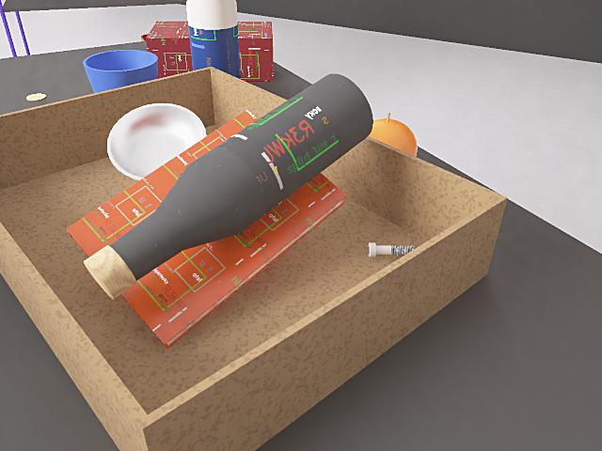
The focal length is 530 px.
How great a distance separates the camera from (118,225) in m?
0.40

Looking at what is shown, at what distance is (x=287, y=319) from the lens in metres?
0.39

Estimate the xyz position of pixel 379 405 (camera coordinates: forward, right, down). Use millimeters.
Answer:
(332, 49, 113)

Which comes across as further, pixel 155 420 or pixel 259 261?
pixel 259 261

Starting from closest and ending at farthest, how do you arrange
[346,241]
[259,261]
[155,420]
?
[155,420] < [259,261] < [346,241]

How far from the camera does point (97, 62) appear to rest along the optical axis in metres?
0.66

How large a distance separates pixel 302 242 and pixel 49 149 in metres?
0.29

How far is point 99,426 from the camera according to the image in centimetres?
32.0

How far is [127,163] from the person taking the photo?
1.612 feet

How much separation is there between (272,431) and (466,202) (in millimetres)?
233

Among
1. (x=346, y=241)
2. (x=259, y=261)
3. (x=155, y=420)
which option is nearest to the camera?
(x=155, y=420)

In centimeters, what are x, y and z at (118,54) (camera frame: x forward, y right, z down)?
(66.9, -22.8, -21.3)

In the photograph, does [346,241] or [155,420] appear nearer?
[155,420]

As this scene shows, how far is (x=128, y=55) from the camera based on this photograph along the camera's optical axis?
672mm

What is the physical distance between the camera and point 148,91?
0.60 metres

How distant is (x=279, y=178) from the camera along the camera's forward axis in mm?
372

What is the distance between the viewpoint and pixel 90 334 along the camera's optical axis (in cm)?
37.7

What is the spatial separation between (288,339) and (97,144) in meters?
0.40

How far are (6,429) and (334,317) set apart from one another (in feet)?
0.67

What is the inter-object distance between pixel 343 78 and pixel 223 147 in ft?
0.37

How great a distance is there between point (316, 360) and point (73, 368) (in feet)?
0.48

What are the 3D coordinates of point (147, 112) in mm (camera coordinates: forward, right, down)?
(506, -145, -107)
